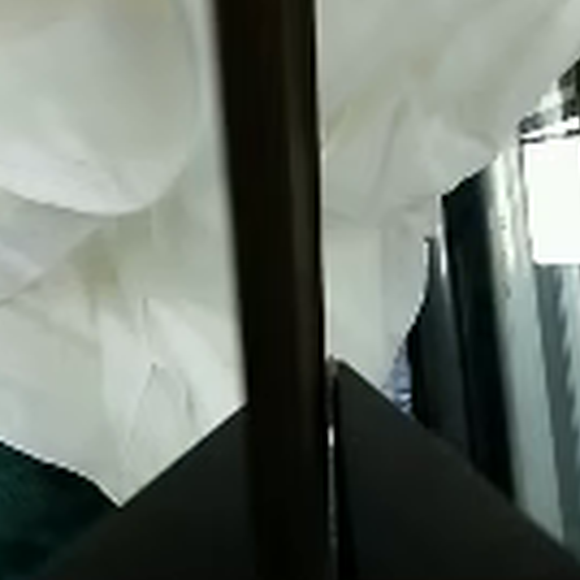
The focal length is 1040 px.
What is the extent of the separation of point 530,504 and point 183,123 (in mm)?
159

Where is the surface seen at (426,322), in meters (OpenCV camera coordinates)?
(0.042, 0.010, 0.321)

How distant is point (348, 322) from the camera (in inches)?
10.87

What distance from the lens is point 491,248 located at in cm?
32.5

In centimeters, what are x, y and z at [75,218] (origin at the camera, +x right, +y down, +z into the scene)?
(-5.6, -1.9, 27.2)

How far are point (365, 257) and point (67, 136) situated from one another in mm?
85

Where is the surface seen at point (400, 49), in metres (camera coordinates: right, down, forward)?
(0.031, -0.067, 0.289)

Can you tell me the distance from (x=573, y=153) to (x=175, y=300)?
0.468 feet

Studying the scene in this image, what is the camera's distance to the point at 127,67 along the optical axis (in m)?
0.270

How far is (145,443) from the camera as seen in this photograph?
27.3 centimetres

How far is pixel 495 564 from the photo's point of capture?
0.386 ft

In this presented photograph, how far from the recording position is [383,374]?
286 mm

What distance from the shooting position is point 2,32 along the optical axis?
268mm

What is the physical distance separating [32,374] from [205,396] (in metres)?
0.048

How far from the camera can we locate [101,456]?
10.93 inches

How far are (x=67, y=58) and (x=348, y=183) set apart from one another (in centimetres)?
8.1

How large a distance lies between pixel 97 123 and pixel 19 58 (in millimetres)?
26

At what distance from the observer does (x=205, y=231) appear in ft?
0.887
